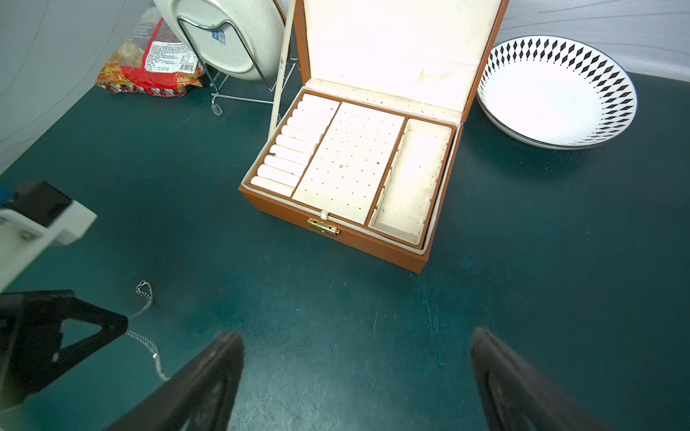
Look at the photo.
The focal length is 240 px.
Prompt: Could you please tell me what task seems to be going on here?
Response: A robot seems to be putting a silver-coloured chain into an open jewelry box, or taking it out.

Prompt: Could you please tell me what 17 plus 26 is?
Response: Seventeen plus twenty-six is forty-three.

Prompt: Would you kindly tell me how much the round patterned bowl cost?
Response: Sorry, I can't tell from a photo.

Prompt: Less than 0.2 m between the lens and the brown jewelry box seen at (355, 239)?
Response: No

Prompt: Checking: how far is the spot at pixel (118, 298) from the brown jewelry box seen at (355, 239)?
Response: Roughly 0.310 m

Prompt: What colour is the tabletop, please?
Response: Dark green

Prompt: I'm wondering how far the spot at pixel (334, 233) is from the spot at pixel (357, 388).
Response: Roughly 0.152 m

